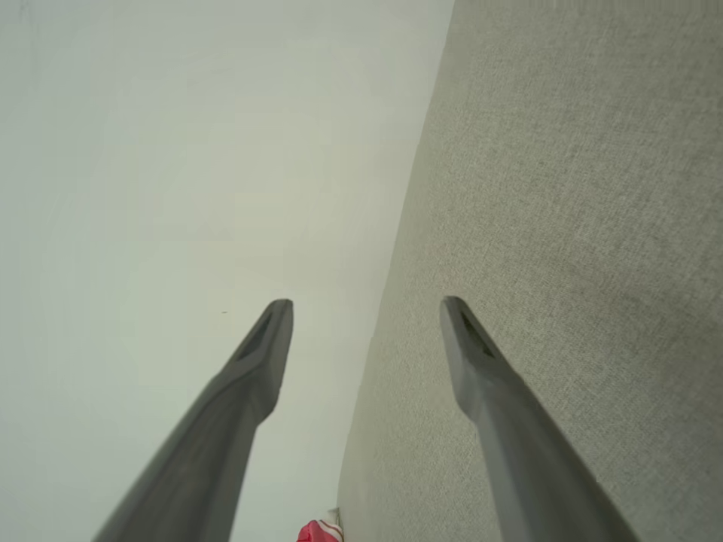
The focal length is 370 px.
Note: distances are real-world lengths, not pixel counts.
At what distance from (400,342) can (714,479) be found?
0.881ft

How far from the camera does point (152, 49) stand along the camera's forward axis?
527mm

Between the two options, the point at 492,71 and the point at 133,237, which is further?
the point at 133,237

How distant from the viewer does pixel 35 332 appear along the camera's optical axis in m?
0.69

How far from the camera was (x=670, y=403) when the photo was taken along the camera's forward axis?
118 millimetres

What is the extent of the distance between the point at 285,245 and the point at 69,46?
39.4 centimetres

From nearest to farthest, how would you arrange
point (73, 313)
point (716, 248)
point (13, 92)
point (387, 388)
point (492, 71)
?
point (716, 248) < point (492, 71) < point (387, 388) < point (13, 92) < point (73, 313)

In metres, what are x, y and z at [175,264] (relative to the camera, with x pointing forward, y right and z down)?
(0.662, -0.327, -0.010)

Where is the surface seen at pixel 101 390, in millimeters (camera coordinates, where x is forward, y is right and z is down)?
(765, -546, 251)

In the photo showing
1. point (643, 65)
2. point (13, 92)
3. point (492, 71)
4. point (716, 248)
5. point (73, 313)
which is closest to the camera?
point (716, 248)

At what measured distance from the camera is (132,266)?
65.6 centimetres

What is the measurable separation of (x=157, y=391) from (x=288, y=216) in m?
0.49

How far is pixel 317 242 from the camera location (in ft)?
2.19

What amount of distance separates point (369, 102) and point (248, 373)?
22.39 inches

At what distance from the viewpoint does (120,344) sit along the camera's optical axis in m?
0.72

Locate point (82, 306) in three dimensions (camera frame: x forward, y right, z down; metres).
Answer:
(0.677, -0.507, 0.064)

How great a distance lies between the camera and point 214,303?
0.70 m

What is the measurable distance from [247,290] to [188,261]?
11.1 centimetres

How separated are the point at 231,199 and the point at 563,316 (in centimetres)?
56.8

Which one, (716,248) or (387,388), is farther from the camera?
(387,388)

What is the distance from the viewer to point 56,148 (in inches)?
22.17

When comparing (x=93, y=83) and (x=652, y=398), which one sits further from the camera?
(x=93, y=83)

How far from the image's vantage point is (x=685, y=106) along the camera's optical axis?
123 mm
